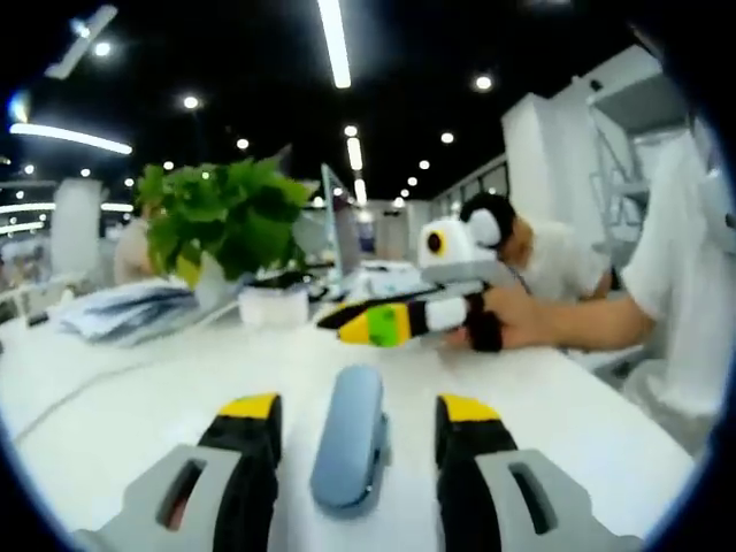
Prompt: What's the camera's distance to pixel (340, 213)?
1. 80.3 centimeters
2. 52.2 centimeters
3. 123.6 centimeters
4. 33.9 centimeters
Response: 2.

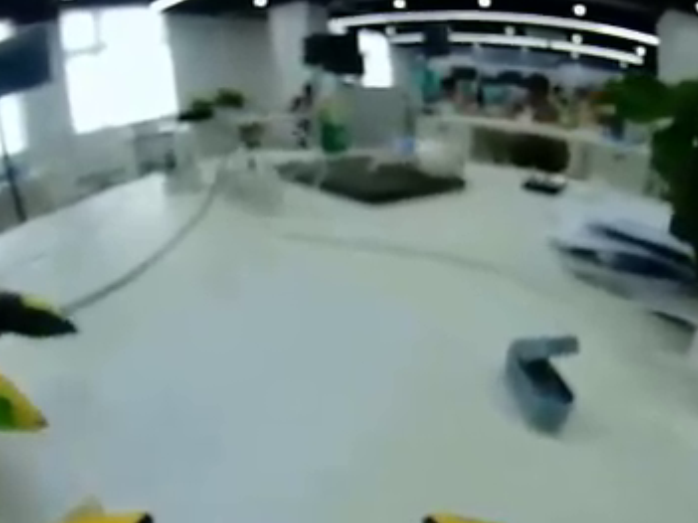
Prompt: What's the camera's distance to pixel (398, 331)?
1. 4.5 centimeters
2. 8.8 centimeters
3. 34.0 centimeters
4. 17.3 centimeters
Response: 3.

